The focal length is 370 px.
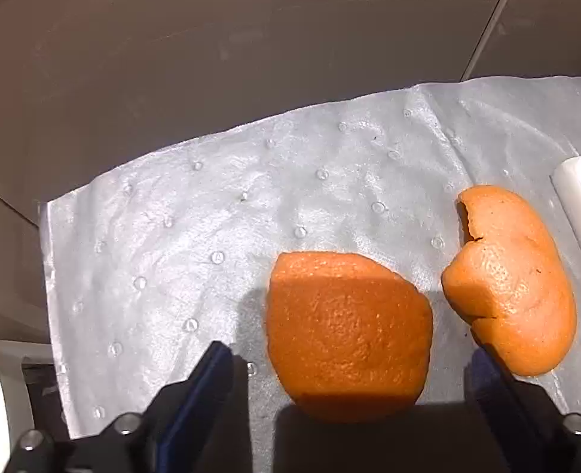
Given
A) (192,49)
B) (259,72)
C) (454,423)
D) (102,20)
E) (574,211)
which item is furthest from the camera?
(259,72)

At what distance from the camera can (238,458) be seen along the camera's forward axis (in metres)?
0.112

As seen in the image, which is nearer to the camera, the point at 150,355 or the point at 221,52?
the point at 150,355

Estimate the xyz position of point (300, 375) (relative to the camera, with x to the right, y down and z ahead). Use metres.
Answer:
(0.002, 0.042, 0.105)

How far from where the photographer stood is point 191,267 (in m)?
0.140

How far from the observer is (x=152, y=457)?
0.218 feet

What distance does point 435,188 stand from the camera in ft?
0.482

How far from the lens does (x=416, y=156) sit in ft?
0.504

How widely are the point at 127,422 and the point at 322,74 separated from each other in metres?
0.257

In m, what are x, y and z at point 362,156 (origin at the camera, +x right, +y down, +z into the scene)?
(0.030, -0.035, 0.155)

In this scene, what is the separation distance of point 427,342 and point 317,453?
0.055m

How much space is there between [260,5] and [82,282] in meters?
0.178

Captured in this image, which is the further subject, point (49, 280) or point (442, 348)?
point (49, 280)

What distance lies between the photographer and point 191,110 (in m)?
0.256

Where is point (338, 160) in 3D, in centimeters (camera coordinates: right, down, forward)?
(2.0, -3.3, 15.4)

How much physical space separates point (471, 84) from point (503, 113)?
0.079ft

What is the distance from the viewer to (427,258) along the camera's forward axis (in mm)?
136

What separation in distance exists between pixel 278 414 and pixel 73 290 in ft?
0.333

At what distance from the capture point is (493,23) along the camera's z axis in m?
0.232

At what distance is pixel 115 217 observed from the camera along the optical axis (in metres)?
0.151

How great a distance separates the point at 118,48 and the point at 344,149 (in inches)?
6.05

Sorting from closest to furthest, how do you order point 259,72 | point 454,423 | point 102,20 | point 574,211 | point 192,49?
point 454,423 → point 574,211 → point 102,20 → point 192,49 → point 259,72

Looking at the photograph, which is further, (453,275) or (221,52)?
(221,52)
